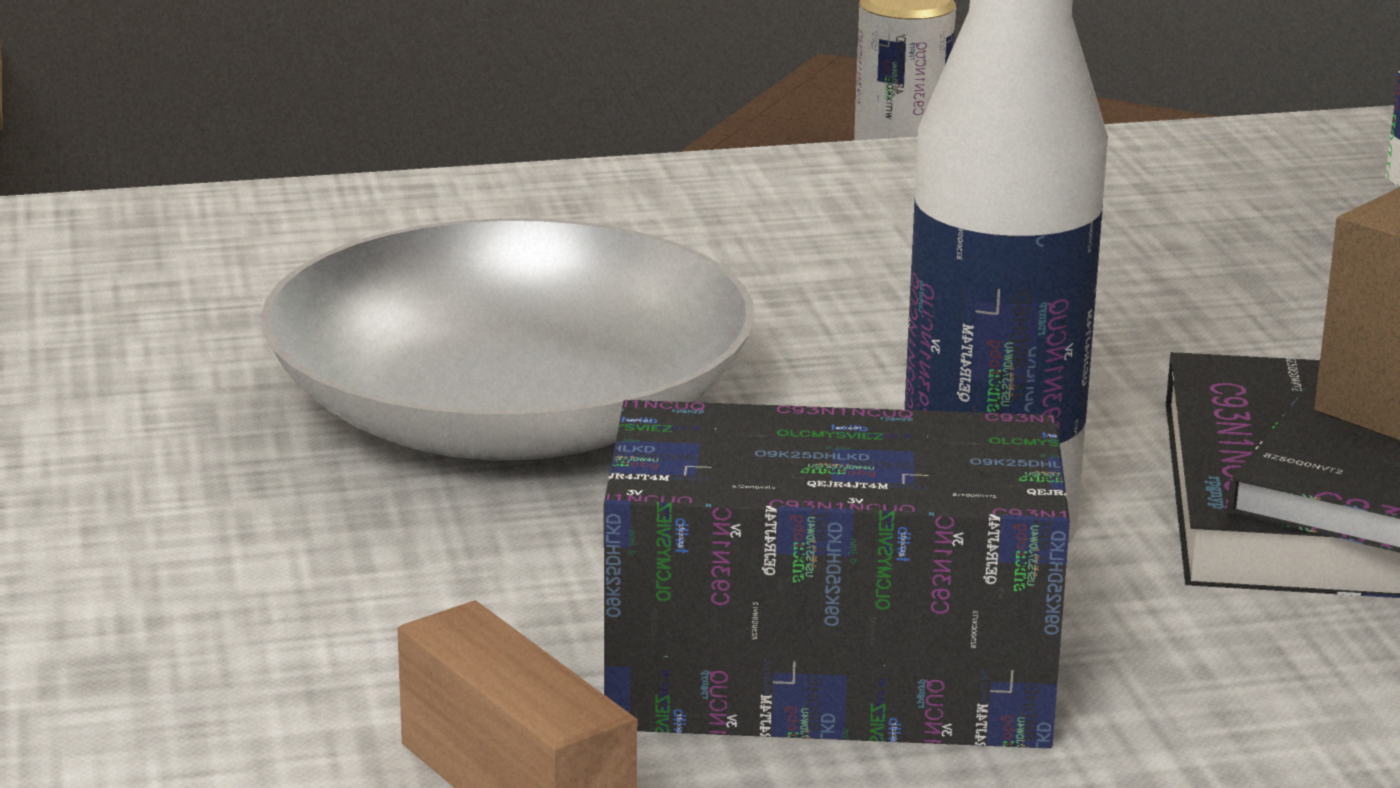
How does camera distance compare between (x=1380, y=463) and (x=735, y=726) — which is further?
(x=1380, y=463)

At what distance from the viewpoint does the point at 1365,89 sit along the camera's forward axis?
368.6 centimetres

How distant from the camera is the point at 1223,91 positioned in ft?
12.044

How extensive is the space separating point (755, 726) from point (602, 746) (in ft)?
0.269

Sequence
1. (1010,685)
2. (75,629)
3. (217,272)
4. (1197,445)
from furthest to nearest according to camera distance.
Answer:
(217,272) → (1197,445) → (75,629) → (1010,685)

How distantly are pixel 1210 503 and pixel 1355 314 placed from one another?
8.0 cm

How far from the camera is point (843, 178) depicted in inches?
49.51

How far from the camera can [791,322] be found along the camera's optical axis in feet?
3.654

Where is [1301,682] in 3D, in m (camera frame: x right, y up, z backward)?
(0.183, -0.088, -0.871)

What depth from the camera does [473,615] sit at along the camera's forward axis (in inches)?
32.21

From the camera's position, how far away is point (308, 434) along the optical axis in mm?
1018

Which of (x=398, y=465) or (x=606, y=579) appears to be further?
(x=398, y=465)

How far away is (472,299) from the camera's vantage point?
1090 mm

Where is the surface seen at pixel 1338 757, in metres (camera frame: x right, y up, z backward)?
(0.186, -0.106, -0.833)

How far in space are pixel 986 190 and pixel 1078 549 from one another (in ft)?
0.443

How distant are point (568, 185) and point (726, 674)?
45.5cm

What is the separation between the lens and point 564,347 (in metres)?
1.078

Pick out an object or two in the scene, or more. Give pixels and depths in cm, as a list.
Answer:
- bowl (505,333): 108.4 cm
- box (835,573): 81.4 cm
